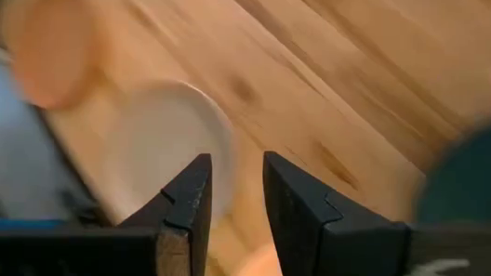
1. My fingers need to get to the dark teal plate at (x=463, y=177). Left or right, up or down, forward or back, by how much each in centimeters? A rough figure will do.
Approximately 20 cm to the right, 8 cm down and 12 cm forward.
2. How much does the wrist need to advance for the fingertips to be even with the grey-white plate at (x=170, y=147) in centimeters? A rough figure will do.
24 cm from the fingertips.
3. Is the grey-white plate at (x=170, y=147) further left than the gripper is?
yes
